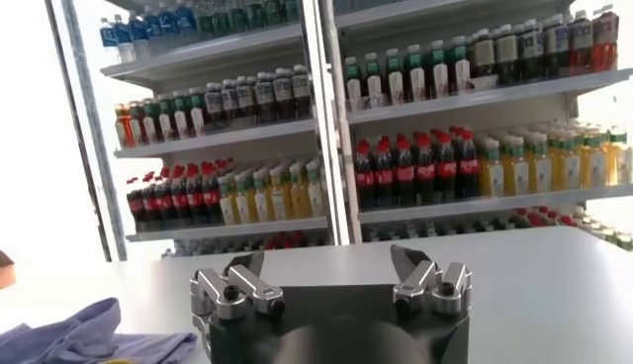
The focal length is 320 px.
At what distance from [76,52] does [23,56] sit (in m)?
0.42

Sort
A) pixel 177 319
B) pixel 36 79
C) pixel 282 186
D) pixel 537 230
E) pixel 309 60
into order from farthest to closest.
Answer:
pixel 36 79, pixel 282 186, pixel 309 60, pixel 537 230, pixel 177 319

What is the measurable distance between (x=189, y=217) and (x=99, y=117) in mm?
1242

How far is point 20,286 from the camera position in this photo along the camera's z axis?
71.5 centimetres

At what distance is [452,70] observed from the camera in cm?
110.0

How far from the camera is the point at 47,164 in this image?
2.12m

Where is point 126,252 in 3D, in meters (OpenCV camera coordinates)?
(-1.288, 0.459, 2.136)

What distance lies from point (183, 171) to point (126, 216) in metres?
0.94

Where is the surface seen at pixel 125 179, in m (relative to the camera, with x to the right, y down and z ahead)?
(-1.257, -0.026, 2.077)

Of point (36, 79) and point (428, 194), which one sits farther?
point (36, 79)

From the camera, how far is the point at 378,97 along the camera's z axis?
45.23 inches

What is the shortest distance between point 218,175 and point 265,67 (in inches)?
21.28

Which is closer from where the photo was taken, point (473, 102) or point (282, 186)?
point (473, 102)

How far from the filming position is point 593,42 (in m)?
0.99

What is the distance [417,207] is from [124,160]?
1852 mm

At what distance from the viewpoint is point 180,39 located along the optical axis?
129.9 cm

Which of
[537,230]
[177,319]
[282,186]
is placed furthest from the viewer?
[282,186]

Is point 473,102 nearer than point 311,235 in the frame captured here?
Yes

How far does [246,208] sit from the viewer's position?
1259 mm

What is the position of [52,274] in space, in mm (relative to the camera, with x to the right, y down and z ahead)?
(-629, 214, 756)

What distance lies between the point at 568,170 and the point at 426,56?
58.1cm

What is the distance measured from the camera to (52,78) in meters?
2.00

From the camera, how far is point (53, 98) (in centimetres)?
202.6
